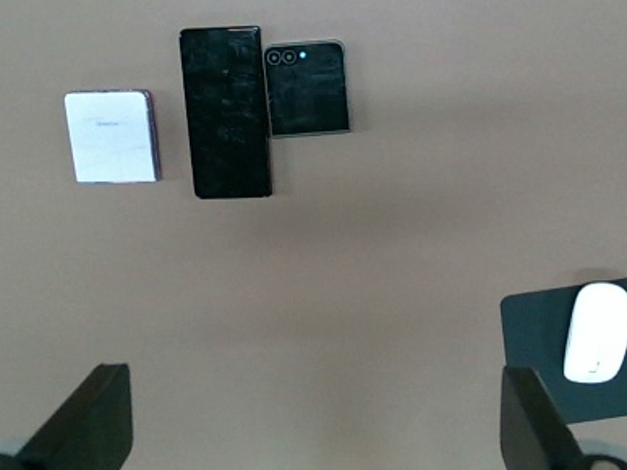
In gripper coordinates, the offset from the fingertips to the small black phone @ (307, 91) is 3.5 cm left, 7.3 cm up and 41.0 cm forward.
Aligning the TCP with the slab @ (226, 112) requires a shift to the left.
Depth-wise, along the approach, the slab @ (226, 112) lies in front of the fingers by 40.9 cm.
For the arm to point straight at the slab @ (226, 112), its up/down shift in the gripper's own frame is 5.4 cm up.
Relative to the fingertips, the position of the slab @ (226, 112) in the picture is higher.
